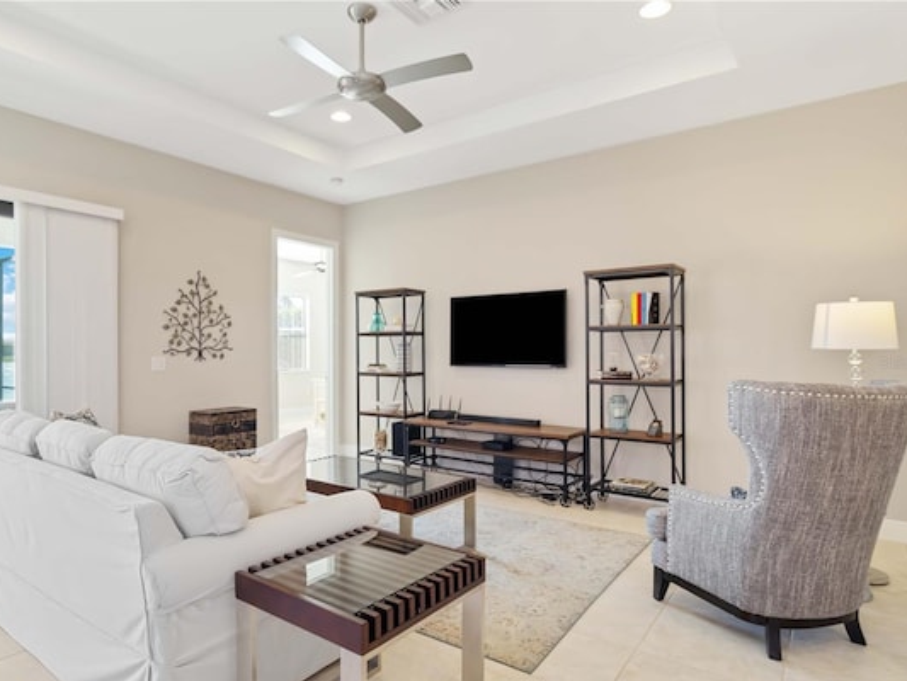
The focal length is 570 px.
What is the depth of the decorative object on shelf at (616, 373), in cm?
458.2
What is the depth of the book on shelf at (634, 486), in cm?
442.2
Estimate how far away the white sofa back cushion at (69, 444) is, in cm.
231.8
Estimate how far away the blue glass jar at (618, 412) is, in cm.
461.7
